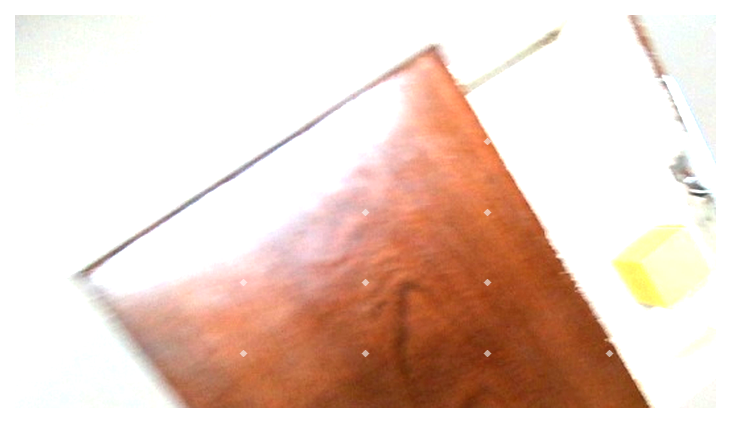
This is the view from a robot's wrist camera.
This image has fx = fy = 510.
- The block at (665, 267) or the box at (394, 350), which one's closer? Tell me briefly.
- Looks like the box.
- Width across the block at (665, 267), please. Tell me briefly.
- Something like 65 mm.
